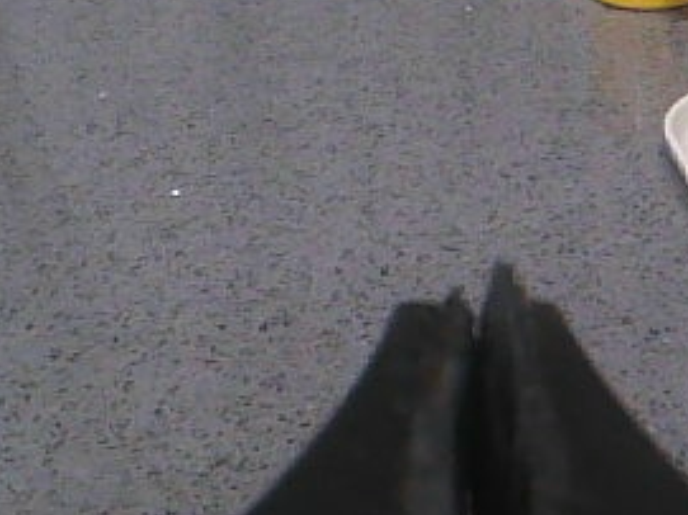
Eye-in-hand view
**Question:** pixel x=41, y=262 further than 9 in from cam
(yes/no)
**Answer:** yes

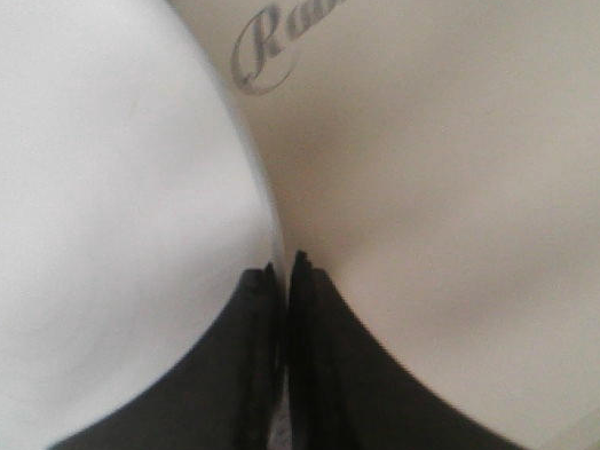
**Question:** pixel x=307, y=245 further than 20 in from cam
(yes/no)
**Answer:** no

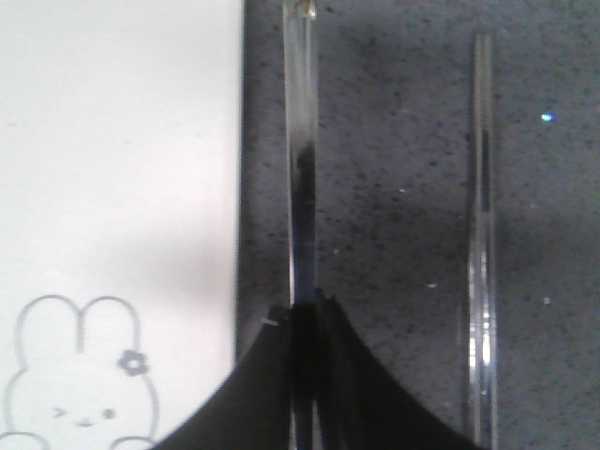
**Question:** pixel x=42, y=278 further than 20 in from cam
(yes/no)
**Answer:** no

